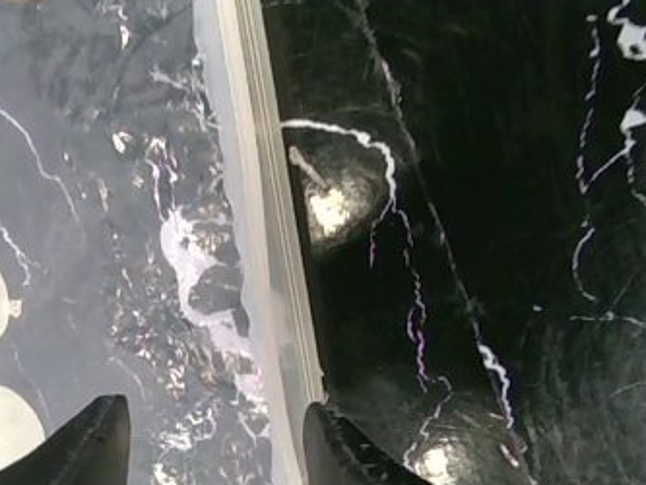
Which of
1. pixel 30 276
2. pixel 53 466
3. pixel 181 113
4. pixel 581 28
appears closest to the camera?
pixel 53 466

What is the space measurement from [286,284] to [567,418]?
0.065 meters

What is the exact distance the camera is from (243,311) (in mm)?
174

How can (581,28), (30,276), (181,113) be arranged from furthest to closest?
(30,276)
(181,113)
(581,28)

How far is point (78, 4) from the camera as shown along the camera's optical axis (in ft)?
0.557

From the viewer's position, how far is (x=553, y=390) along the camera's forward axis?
157 mm

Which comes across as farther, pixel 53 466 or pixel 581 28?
pixel 581 28

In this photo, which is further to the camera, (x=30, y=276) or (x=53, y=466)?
(x=30, y=276)

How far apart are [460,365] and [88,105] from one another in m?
0.102

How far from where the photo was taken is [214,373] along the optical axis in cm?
18.0

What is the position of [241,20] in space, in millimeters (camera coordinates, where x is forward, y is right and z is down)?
(160, -17, -45)

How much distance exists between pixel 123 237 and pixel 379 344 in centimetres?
6.6

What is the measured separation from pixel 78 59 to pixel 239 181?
0.156 feet

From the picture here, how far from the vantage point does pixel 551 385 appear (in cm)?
15.7

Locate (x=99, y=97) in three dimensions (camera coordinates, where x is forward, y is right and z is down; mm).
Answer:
(173, -51, -33)

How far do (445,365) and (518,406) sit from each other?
1.7cm

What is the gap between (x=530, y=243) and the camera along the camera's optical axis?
153 millimetres

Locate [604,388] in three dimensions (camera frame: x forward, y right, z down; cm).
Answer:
(15.4, 5.5, 2.9)

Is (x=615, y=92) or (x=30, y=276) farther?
(x=30, y=276)

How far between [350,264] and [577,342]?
0.048 m

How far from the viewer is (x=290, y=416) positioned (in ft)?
0.579

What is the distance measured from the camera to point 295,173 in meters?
0.164

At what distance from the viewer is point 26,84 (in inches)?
7.02
